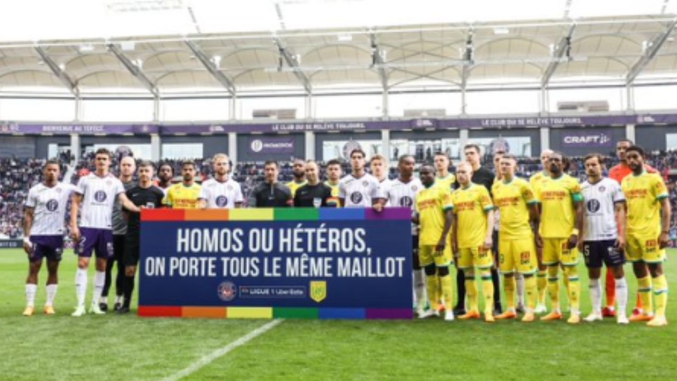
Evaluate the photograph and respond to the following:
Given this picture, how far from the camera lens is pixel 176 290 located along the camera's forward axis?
707cm

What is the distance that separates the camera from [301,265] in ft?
22.7

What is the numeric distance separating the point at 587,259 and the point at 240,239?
152 inches

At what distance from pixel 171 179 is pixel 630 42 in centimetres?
2950

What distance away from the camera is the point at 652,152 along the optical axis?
35375 millimetres

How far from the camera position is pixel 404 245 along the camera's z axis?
22.5ft

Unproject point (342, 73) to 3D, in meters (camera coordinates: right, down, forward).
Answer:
(0.26, -6.74, 36.19)

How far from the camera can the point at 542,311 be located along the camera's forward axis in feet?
25.1

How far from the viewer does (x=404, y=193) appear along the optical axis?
759 cm

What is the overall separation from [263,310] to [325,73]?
30385 mm

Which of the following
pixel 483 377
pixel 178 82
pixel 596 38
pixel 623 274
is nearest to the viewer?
pixel 483 377

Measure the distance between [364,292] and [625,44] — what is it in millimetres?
29995

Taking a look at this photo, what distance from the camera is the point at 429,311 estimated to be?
7285 millimetres

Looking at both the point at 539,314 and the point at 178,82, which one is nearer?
the point at 539,314

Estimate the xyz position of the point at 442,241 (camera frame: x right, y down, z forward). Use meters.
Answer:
(1.14, 0.55, 6.87)

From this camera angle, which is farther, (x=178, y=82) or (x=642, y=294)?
(x=178, y=82)

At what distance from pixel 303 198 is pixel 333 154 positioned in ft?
100

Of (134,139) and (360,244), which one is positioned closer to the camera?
(360,244)

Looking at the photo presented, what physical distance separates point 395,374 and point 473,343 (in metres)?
1.39

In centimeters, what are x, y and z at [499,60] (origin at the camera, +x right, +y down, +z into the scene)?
(873, -709, 3406)

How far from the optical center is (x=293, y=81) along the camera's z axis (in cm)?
3769

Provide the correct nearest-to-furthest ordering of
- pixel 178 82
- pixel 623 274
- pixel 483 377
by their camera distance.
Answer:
pixel 483 377 → pixel 623 274 → pixel 178 82

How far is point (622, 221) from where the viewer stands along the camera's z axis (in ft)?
21.8
